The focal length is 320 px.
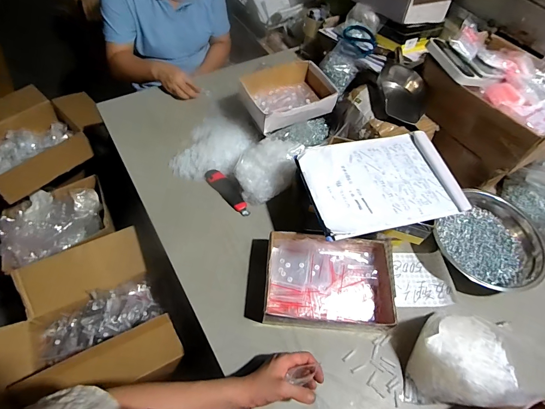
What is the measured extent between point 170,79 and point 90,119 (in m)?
0.49

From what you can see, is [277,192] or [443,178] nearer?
[443,178]

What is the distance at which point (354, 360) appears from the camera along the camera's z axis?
60.7 centimetres

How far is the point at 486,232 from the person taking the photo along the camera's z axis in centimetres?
77.1

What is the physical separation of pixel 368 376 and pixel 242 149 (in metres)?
0.57

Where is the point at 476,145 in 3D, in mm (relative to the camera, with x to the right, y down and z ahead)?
(485, -141, 753)

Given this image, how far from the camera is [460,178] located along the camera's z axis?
0.82m

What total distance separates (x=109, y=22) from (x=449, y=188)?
1074 mm

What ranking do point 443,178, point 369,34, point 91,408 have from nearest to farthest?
1. point 91,408
2. point 443,178
3. point 369,34

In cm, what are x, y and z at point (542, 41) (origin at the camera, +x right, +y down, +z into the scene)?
(65.6, -39.6, 76.9)

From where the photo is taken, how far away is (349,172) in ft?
2.16

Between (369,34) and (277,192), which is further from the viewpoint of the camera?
(369,34)

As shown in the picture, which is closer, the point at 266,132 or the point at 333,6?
the point at 266,132

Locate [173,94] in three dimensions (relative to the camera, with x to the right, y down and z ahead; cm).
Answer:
(-29.6, -33.0, 94.6)

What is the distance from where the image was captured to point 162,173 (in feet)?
2.64

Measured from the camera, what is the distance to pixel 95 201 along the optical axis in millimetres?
1030

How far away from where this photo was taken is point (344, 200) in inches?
24.43

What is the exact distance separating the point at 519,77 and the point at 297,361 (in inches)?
32.20

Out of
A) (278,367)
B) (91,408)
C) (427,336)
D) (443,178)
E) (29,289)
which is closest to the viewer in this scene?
(91,408)

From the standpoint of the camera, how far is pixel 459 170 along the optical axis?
2.679ft

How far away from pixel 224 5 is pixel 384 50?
0.64 metres

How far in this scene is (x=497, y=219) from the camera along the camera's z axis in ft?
2.53

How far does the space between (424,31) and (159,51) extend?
865 millimetres
